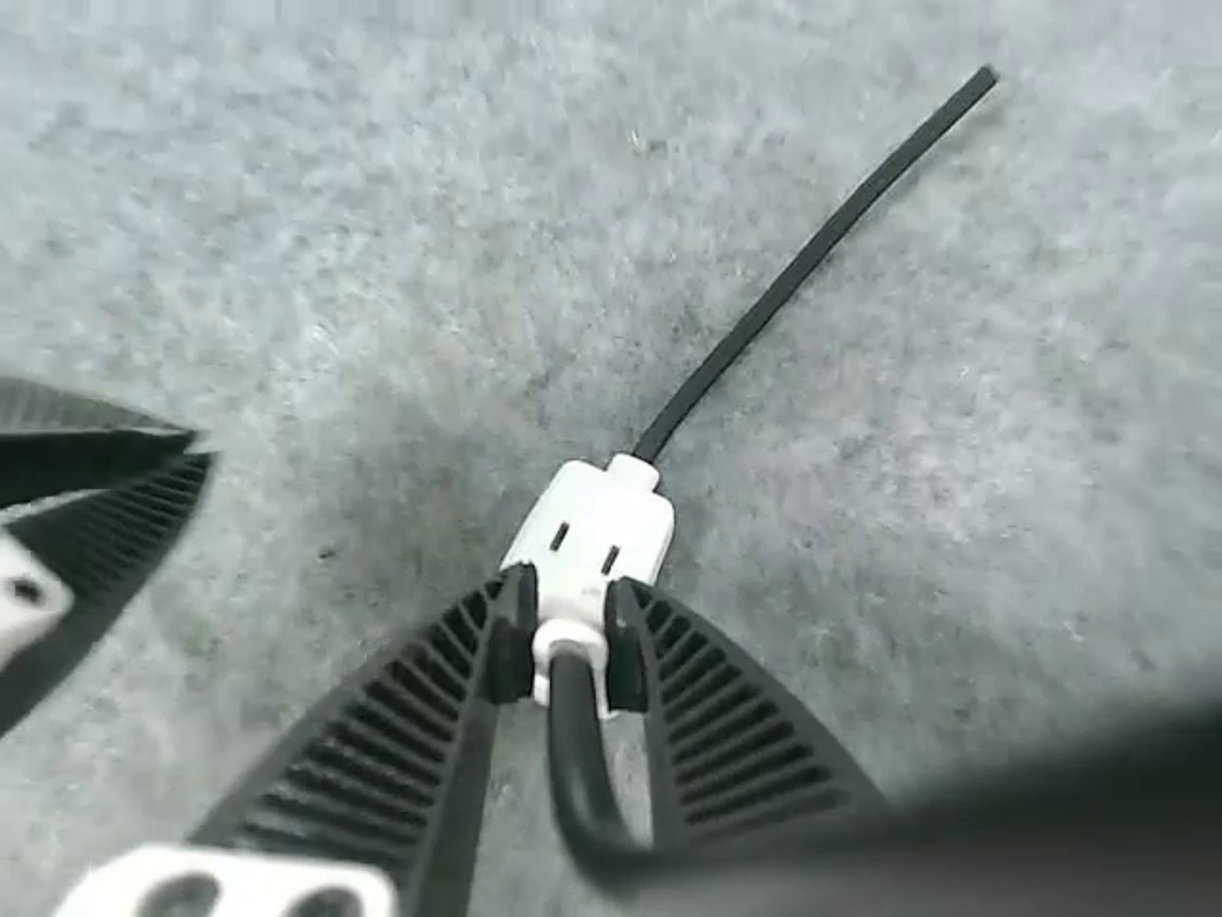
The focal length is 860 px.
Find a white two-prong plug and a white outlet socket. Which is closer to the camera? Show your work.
White two-prong plug: pixel (573, 660), depth ≈ 11.8 cm
White outlet socket: pixel (596, 518), depth ≈ 17.9 cm
Depths: 11.8 < 17.9
Closer: white two-prong plug
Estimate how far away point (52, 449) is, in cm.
14.4
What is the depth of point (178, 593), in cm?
21.0
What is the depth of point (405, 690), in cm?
9.7
